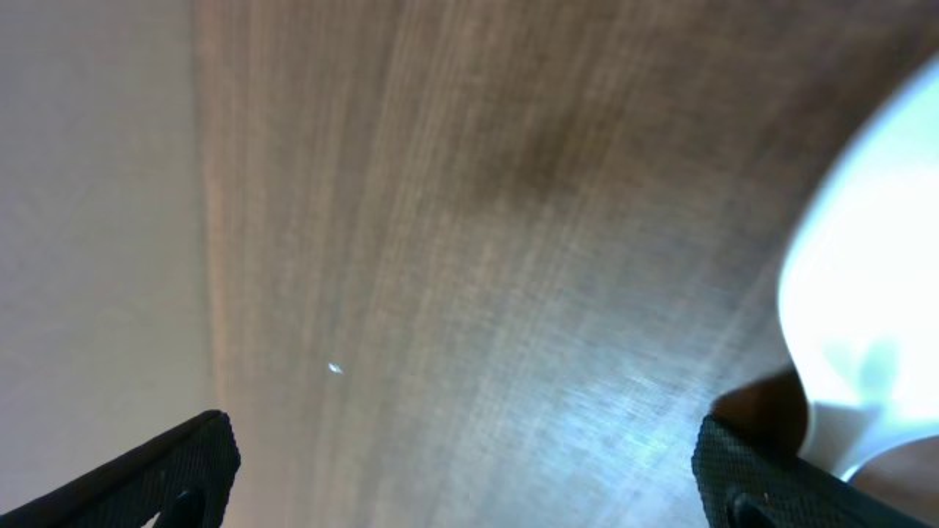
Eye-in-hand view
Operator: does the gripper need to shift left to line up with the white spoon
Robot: no
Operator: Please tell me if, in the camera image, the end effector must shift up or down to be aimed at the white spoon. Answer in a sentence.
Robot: In the wrist camera frame, the gripper points at the white spoon by going up.
